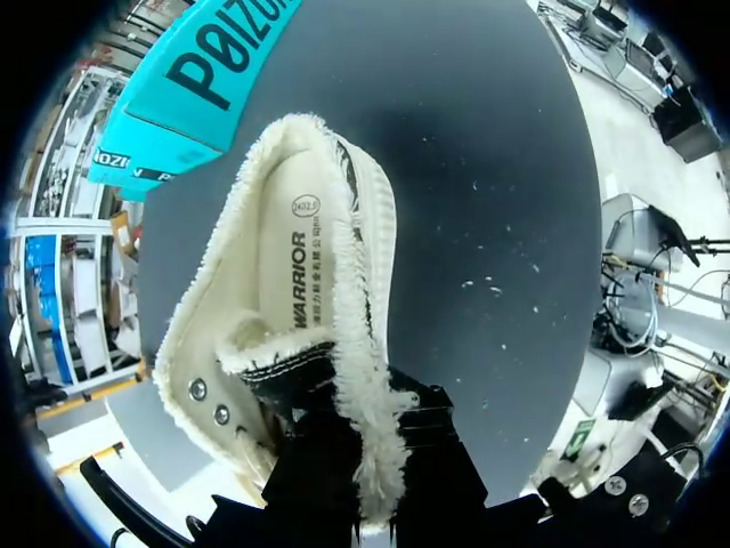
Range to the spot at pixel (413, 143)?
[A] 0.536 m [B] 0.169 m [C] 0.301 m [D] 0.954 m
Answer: B
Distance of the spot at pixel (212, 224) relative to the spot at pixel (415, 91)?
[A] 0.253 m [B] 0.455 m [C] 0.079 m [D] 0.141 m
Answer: A
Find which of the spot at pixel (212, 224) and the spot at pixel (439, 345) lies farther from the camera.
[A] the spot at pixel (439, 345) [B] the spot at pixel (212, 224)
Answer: B
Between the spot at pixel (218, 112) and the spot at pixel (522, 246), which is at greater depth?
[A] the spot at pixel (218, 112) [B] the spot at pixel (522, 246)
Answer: A
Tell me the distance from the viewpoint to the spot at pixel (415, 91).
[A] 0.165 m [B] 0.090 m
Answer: A
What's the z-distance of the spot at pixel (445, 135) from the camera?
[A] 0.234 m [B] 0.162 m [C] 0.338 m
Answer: B
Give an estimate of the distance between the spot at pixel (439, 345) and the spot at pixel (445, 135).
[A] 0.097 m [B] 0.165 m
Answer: B
